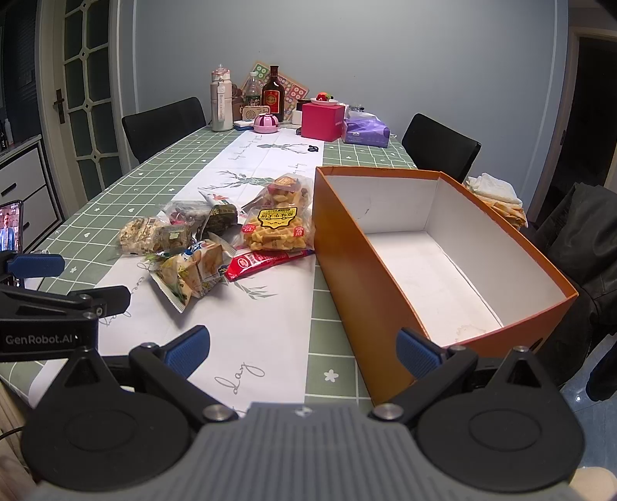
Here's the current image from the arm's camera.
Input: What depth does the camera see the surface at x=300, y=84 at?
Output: 42.8 inches
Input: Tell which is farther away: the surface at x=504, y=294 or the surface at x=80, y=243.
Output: the surface at x=80, y=243
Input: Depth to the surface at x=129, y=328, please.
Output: 10.9 inches
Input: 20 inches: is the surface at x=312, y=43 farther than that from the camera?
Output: yes
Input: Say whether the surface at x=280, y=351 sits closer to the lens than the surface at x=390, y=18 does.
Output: yes
